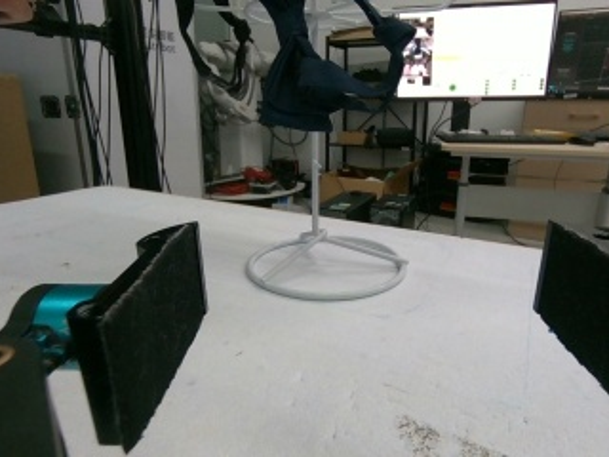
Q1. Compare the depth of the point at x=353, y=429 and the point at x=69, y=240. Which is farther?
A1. The point at x=69, y=240

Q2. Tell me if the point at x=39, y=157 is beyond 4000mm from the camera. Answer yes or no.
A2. No

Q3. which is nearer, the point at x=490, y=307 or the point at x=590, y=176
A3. The point at x=490, y=307

